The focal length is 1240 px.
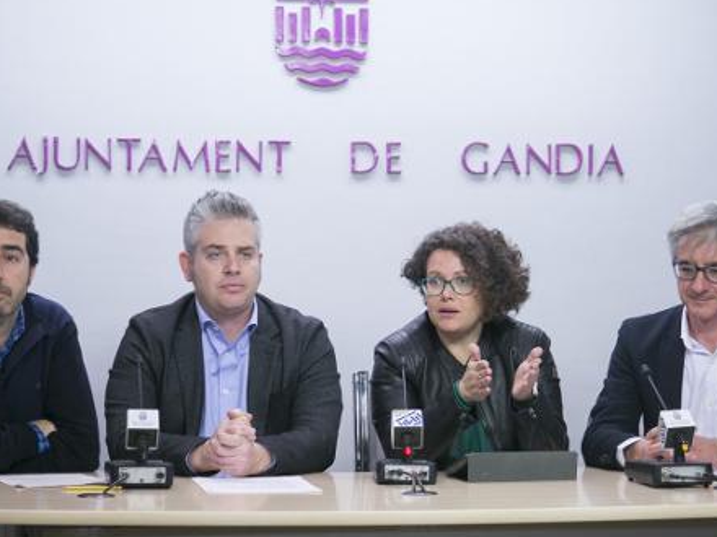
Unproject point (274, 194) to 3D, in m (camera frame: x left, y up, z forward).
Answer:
(0.33, 0.29, 4.88)

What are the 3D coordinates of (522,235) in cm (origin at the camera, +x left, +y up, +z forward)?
(-66, 13, 499)

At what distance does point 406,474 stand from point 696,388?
1.70 metres

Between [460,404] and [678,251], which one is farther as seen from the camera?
[678,251]

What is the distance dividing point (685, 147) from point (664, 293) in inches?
23.9

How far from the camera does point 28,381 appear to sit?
4.31 m

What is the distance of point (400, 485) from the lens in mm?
3476

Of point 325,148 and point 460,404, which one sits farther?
point 325,148

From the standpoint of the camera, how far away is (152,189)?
4.83 meters

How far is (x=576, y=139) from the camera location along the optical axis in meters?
5.02

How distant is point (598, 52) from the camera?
505cm

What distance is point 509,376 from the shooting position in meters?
4.40

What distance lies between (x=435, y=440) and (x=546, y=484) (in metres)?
0.66

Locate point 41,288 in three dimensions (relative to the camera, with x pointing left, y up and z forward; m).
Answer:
(1.21, -0.08, 4.77)

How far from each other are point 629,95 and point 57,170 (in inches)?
90.7

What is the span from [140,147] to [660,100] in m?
2.10

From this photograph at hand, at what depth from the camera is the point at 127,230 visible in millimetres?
4821

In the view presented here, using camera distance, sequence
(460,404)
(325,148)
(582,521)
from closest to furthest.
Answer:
(582,521), (460,404), (325,148)

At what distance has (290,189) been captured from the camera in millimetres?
4887

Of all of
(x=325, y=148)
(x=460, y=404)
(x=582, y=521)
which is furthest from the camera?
(x=325, y=148)

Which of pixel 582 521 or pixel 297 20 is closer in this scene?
pixel 582 521

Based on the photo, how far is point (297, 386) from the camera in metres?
4.40

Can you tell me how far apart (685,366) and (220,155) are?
6.45ft
